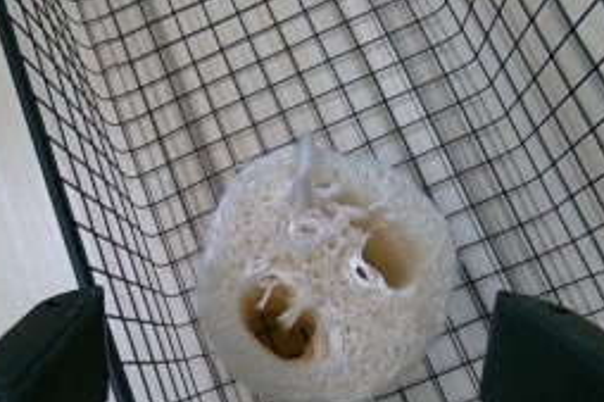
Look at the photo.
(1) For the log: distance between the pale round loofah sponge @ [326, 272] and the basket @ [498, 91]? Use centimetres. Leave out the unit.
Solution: 13.3
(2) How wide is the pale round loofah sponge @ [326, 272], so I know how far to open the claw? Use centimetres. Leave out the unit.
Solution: 5.8
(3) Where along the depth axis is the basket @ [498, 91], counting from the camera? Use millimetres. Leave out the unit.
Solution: 199
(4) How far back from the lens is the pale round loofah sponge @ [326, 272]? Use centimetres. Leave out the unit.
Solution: 11.9
